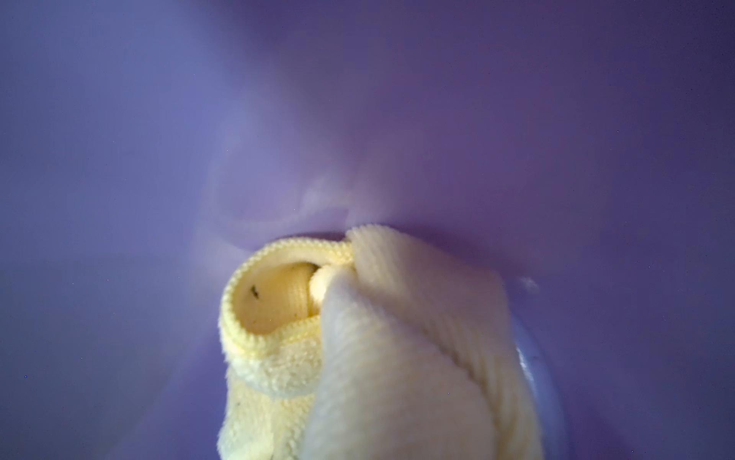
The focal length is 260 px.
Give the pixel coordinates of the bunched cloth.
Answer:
(397, 338)

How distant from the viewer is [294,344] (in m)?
0.068

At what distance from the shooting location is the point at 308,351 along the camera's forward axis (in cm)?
6.7

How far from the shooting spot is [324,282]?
7.5 centimetres

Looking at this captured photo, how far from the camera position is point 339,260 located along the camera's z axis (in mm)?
74

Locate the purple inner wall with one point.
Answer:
(358,119)

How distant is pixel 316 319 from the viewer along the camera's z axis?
0.233 ft
